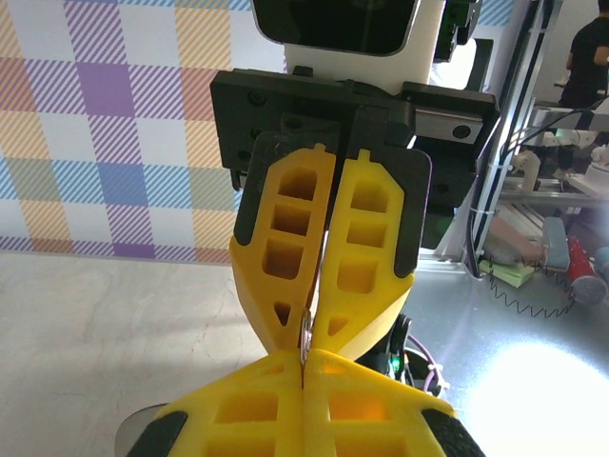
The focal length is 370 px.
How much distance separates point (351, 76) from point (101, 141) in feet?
2.238

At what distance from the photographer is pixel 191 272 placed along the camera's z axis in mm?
685

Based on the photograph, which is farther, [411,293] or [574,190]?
[574,190]

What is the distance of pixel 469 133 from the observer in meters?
0.132

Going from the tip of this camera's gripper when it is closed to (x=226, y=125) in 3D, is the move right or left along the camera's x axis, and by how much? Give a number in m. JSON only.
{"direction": "left", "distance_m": 0.028}

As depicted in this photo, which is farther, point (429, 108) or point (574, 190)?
point (574, 190)

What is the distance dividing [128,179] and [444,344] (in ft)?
2.079

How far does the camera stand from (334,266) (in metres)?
0.105

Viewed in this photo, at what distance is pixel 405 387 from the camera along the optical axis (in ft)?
0.237

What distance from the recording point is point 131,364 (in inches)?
19.49

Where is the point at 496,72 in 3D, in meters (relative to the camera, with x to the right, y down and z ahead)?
(0.322, -0.256, 0.605)

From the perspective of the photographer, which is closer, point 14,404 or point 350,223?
point 350,223

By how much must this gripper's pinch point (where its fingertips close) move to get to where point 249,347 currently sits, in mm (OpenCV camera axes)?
(-71, 134, 440)

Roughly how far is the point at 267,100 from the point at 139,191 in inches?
26.73

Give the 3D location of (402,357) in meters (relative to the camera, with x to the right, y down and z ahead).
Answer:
(0.125, 0.154, 0.449)

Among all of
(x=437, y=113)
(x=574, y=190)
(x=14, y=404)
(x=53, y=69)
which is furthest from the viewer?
(x=574, y=190)

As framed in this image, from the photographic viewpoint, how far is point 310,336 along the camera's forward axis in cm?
9.9

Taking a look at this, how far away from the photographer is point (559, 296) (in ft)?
2.172

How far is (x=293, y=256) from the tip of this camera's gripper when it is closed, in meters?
0.033

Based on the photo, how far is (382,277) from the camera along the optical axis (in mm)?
103

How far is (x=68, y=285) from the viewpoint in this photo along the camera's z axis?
2.084 feet

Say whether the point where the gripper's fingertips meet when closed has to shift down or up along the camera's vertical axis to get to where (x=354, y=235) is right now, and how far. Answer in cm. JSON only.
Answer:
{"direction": "up", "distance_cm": 3.3}

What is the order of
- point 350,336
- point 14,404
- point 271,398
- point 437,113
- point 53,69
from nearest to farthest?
1. point 271,398
2. point 350,336
3. point 437,113
4. point 14,404
5. point 53,69

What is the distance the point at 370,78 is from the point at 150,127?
62.8 cm

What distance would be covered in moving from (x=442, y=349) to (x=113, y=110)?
0.677 metres

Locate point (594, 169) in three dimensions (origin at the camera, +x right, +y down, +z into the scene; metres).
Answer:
(0.877, -0.178, 1.098)

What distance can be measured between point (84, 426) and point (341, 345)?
1.475 ft
